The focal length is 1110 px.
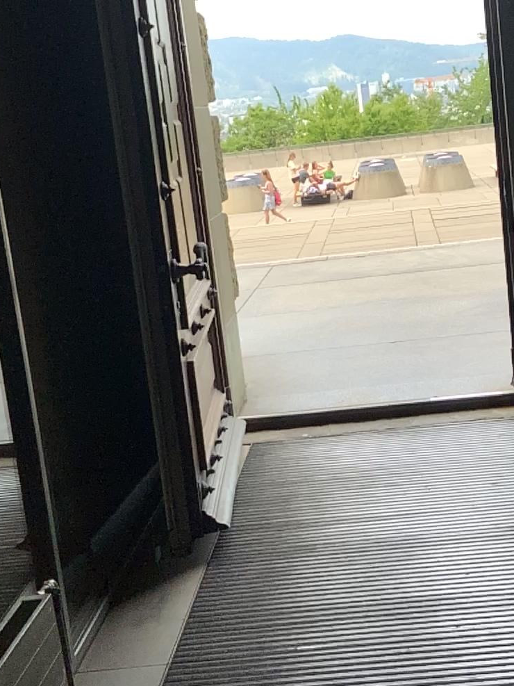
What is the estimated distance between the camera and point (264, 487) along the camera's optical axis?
432 centimetres

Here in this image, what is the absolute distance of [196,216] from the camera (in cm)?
489

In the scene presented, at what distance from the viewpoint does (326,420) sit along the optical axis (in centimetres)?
498

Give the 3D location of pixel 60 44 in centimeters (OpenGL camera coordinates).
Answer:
(-73, 111, -414)

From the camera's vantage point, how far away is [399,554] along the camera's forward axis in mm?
3557

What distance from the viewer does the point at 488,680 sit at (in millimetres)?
2750

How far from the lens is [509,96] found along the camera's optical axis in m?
4.66

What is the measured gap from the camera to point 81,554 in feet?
11.9

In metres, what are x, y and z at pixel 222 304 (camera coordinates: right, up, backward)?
(-0.15, 0.17, -4.96)

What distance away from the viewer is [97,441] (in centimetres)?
445

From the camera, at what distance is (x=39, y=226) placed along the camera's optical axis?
13.3ft

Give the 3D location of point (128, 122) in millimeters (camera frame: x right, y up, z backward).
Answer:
(-397, 685, -3455)
